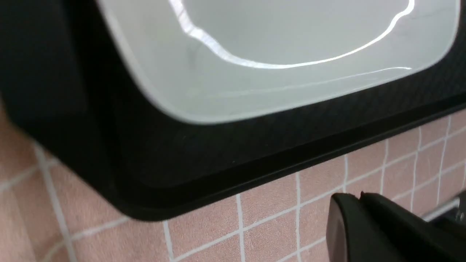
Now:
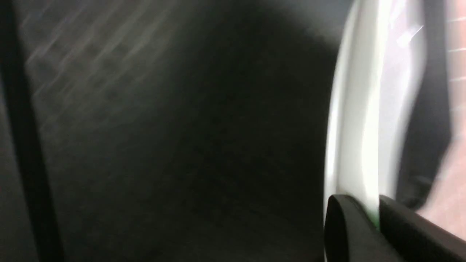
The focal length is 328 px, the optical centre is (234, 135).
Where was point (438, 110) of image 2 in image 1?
out of view
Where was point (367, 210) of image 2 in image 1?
on the gripper
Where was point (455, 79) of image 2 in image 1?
out of view
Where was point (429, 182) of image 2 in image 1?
out of view
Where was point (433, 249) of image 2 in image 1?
on the gripper
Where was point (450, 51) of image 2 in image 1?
out of view
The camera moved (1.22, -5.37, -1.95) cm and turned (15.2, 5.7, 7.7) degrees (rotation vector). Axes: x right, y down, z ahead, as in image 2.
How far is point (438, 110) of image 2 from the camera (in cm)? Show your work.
In image 1: out of view, so can't triangulate
Depth by eye ≈ 38.1 cm
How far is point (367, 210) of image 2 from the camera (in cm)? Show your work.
In image 1: it moves with the camera, so can't triangulate
Depth by eye ≈ 10.4 cm
